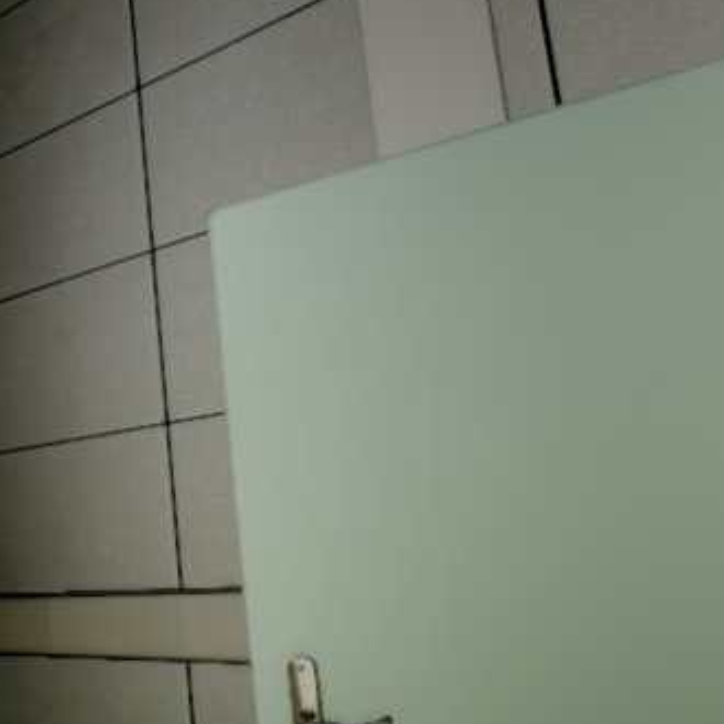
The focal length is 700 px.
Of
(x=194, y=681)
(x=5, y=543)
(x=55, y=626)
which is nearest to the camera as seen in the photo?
(x=194, y=681)

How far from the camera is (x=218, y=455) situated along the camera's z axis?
5.90 feet

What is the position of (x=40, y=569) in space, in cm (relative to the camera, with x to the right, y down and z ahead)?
(-97, 63, 207)

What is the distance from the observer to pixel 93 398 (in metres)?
2.02

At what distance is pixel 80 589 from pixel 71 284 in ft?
2.96

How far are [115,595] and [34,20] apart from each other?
1833 mm

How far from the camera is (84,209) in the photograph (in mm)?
2091

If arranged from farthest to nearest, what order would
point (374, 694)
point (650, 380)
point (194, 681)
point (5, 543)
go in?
1. point (5, 543)
2. point (194, 681)
3. point (374, 694)
4. point (650, 380)

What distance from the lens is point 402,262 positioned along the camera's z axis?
1.40 m

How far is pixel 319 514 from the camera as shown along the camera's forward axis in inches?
55.7

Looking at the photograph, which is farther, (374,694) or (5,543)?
(5,543)

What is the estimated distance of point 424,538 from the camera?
1.33 meters

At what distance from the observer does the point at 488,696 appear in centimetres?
126

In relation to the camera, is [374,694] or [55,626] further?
[55,626]

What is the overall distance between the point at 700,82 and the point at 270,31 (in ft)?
3.52

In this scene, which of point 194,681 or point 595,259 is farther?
point 194,681

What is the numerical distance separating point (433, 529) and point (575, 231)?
61 centimetres

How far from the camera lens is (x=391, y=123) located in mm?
1613

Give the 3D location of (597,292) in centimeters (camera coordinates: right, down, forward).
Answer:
(41, -12, 126)

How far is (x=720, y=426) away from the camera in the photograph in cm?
117

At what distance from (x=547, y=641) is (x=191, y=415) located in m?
1.05

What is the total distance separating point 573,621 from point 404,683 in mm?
340

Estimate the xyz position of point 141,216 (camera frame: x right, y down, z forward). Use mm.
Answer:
(-633, -416, 1980)
